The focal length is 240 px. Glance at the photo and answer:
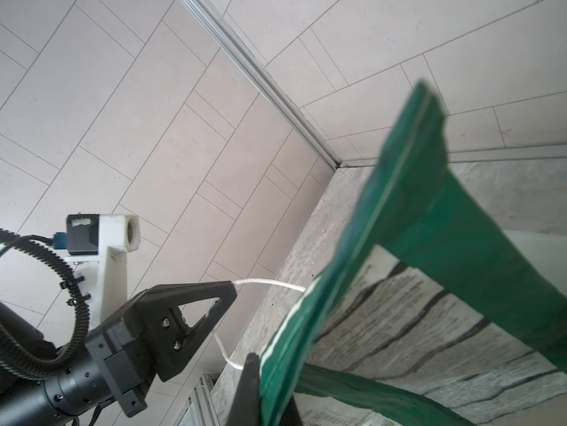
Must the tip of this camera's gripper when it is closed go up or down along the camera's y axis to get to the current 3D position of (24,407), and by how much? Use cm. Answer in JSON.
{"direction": "down", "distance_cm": 8.2}

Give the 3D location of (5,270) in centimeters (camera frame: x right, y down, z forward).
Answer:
(-58.5, 11.1, 44.4)

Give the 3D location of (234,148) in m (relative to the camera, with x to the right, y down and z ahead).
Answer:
(-0.140, -0.160, 0.652)

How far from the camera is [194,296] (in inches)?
8.09

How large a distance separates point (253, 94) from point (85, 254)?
0.584 m

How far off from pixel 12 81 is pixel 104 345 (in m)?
0.578

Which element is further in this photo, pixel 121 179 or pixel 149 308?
pixel 121 179

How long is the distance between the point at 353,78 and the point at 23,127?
26.17 inches

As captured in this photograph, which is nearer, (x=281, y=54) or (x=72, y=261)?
(x=72, y=261)

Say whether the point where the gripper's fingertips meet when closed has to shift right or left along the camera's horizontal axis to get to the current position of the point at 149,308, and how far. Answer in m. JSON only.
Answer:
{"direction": "left", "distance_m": 0.104}

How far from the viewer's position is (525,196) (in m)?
0.381

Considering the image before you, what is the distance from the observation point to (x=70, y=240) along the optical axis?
0.571 feet

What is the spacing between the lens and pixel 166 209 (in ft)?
1.928

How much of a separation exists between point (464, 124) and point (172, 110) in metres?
0.601

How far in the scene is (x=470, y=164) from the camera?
1.530 ft

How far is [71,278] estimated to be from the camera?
0.568 feet

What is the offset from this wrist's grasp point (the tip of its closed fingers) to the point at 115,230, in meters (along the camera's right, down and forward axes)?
(-0.127, -0.043, 0.091)

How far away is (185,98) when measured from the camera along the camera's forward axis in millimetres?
578

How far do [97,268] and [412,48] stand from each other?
1.631 feet

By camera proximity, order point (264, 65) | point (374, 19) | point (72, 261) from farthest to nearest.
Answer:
point (264, 65), point (374, 19), point (72, 261)

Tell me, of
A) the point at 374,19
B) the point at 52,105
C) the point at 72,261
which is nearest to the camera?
the point at 72,261

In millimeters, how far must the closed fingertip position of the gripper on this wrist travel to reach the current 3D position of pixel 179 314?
158

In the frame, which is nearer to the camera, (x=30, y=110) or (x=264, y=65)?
(x=30, y=110)

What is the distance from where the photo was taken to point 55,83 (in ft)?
1.507

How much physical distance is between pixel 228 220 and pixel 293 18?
44.7 cm

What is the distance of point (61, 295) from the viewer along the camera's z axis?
0.494 meters

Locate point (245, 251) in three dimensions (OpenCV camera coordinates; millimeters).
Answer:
(-120, 111, 709)
